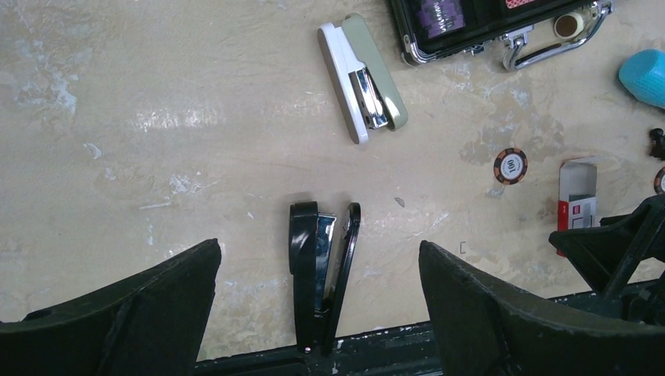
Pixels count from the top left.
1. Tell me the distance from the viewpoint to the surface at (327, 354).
12.8 in
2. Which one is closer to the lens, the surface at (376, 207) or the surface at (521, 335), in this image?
the surface at (521, 335)
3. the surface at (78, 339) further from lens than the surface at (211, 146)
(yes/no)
no
